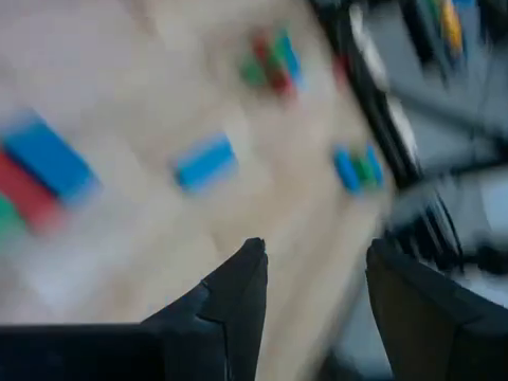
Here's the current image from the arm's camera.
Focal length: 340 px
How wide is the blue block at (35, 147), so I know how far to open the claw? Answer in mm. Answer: 32 mm
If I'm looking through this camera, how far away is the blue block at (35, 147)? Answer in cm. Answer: 23.7 cm
